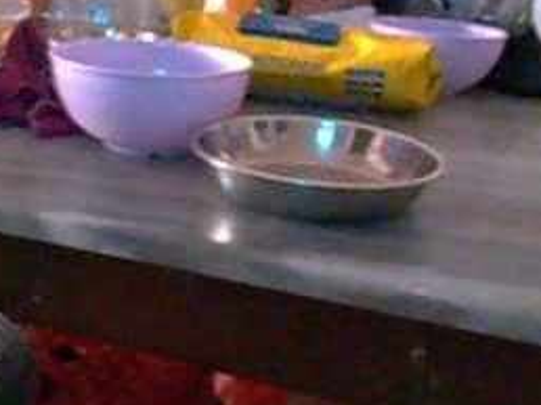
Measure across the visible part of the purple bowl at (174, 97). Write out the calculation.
Physical size ≈ 12.0 cm
Edge pixels: (61, 97), (242, 97)
Size in pixels = 242 - 61 = 181 px
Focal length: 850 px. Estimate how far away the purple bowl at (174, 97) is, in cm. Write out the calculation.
Depth = focal length × physical size / size in pixels = 850 × 12.0 / 181 = 56.4 cm
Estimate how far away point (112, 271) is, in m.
0.477
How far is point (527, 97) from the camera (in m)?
0.880
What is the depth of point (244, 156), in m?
0.545
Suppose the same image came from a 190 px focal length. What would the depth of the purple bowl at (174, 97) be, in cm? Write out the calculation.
Depth = focal length × physical size / size in pixels = 190 × 12.0 / 181 = 12.6 cm
